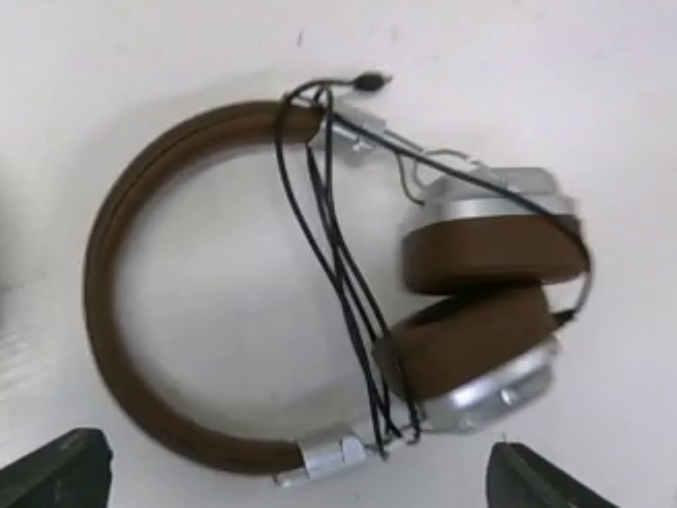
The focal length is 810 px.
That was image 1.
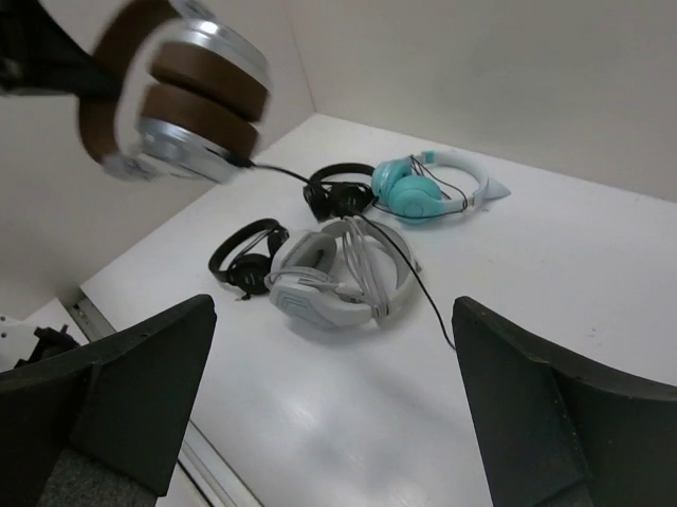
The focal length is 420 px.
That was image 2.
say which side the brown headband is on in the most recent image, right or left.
Left.

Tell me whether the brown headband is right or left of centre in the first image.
Left.

